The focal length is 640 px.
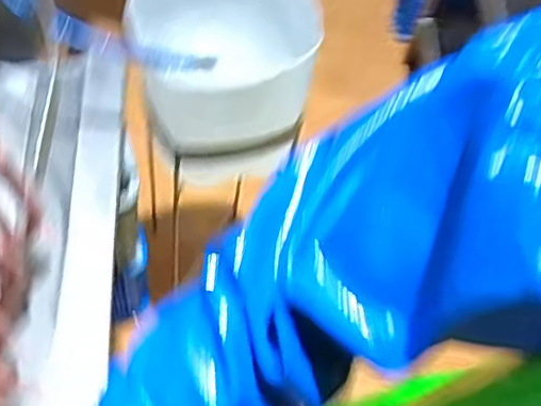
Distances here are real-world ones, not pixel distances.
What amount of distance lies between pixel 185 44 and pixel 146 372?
938mm

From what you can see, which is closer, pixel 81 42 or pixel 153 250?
pixel 81 42

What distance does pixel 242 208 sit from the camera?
1.747 meters

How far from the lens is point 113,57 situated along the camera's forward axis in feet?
3.351

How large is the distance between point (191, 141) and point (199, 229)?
24.71 inches

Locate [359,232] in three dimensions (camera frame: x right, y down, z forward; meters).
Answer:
(0.040, 0.015, 0.310)

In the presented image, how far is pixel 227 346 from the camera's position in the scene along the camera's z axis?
328 mm

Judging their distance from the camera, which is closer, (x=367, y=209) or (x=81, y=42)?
(x=367, y=209)

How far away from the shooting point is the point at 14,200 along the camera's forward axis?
2.550 feet

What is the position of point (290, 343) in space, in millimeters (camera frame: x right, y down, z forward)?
(9, 69, 311)

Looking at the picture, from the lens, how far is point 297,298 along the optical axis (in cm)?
30.5

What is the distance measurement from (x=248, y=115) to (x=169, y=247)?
638 millimetres

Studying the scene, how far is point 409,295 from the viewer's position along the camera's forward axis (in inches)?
11.83

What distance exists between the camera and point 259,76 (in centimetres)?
123.5

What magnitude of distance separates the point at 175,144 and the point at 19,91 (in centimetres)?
31.1

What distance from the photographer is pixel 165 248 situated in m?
1.628

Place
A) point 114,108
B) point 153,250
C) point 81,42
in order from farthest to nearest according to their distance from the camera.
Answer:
1. point 153,250
2. point 114,108
3. point 81,42

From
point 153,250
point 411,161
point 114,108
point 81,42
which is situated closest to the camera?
point 411,161

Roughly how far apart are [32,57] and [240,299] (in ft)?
3.448

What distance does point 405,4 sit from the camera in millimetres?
2155

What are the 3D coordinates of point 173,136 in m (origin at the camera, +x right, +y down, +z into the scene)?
(-0.174, -0.112, 1.133)

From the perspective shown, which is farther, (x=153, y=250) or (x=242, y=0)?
(x=153, y=250)

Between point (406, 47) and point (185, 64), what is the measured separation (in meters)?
1.298
